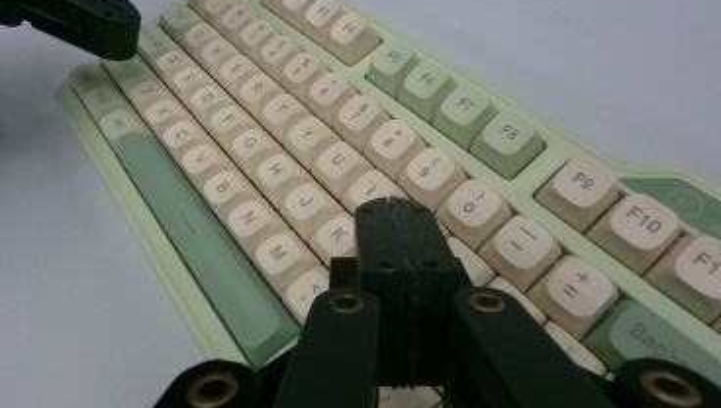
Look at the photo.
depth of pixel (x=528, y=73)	0.206 m
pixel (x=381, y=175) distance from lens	0.150 m
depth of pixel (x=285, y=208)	0.152 m
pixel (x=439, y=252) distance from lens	0.079 m
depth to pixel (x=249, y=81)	0.187 m
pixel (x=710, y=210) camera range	0.127 m
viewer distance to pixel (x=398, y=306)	0.074 m
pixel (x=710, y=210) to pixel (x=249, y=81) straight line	0.173 m
